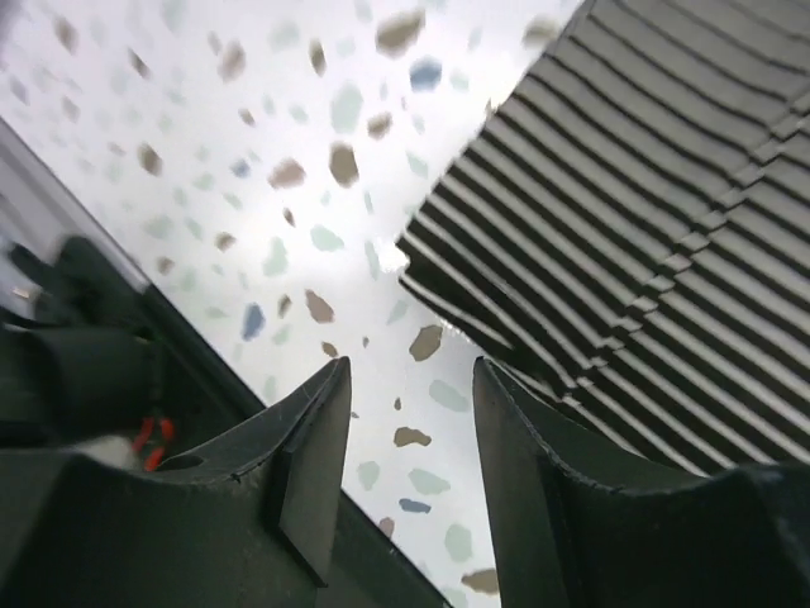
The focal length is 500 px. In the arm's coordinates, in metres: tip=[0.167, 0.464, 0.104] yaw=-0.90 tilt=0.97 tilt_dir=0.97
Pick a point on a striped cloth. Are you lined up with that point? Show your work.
Striped cloth: at (614, 240)
Spot straight below the gripper: (485, 356)
Error right in the image ≈ 0.056 m
Error up in the image ≈ 0.048 m
Image right, in the arm's axes = (cos(yaw), sin(yaw)) = (cos(-0.90), sin(-0.90)) = (0.622, -0.783)
Image up, in the arm's axes = (-sin(yaw), cos(yaw)) = (0.783, 0.622)
Move = error right × image right + error up × image up = 0.056 × (0.622, -0.783) + 0.048 × (0.783, 0.622) = (0.072, -0.014) m
Goal = tip + move = (0.167, 0.464) + (0.072, -0.014) = (0.239, 0.450) m
Length of the move = √(0.072² + (-0.014)²) = 0.073 m
Lined up (within 0.02 m)? 0.073 ≥ 0.02, so no
